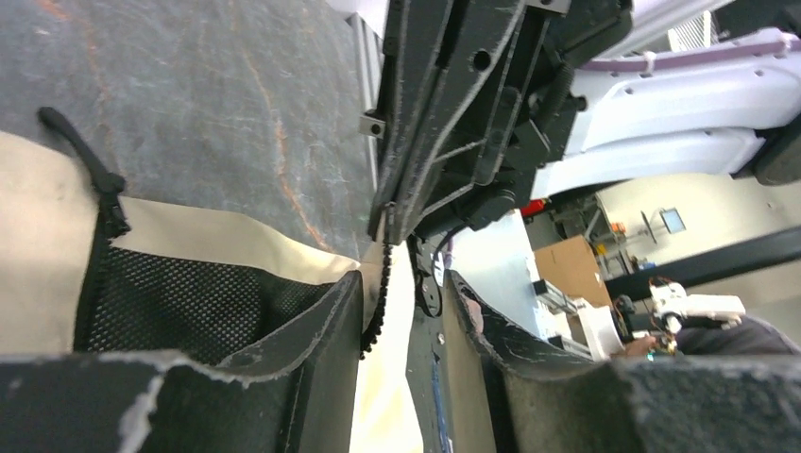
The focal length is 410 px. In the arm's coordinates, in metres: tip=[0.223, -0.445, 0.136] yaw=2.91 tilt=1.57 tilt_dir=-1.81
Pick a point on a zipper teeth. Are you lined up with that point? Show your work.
Zipper teeth: at (379, 302)
Spot straight below the gripper: (214, 358)
Offset right in the image ≈ -0.006 m, after correcting for the viewing angle (in raw pixels, the point is right of the landing spot)
Offset up in the image ≈ -0.011 m, after correcting for the viewing angle (in raw pixels, the point is above the landing spot)
Image right, in the arm's axes = (cos(yaw), sin(yaw)) = (cos(2.91), sin(2.91)) = (-0.973, 0.230)
Image up, in the arm's axes = (-sin(yaw), cos(yaw)) = (-0.230, -0.973)
Move = offset right × image right + offset up × image up = -0.006 × (-0.973, 0.230) + (-0.011) × (-0.230, -0.973) = (0.008, 0.009) m
New position = tip + move = (0.223, -0.445) + (0.008, 0.009) = (0.231, -0.436) m
Length of the move = √(0.008² + 0.009²) = 0.012 m
Lined up (within 0.02 m)? 0.012 < 0.02, so yes
